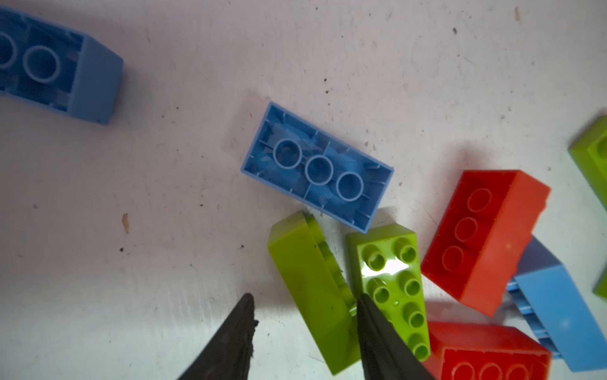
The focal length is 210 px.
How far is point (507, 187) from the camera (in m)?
0.100
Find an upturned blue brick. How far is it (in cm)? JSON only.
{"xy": [317, 166], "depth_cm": 10.2}
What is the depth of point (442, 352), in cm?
10.8
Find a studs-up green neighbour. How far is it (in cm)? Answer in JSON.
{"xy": [391, 279], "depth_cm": 10.7}
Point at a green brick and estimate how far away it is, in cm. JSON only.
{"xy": [311, 296], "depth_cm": 9.2}
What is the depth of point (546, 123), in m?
0.130
